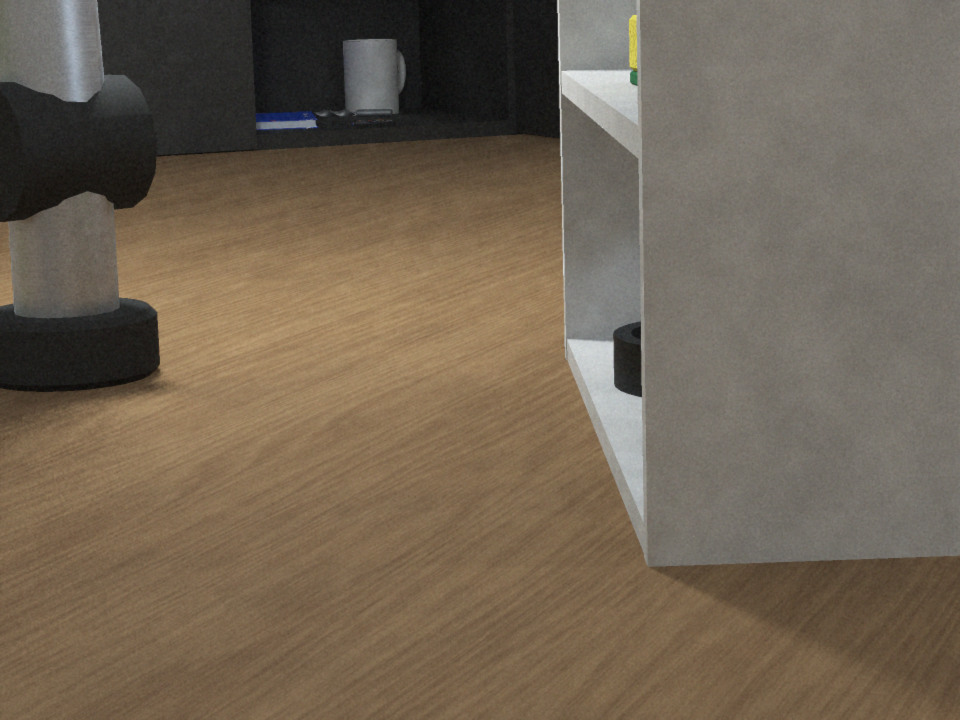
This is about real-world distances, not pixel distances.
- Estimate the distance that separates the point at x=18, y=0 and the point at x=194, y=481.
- 31.1cm
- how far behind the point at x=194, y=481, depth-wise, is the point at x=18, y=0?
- 18.0cm
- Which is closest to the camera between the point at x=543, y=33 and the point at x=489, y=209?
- the point at x=489, y=209
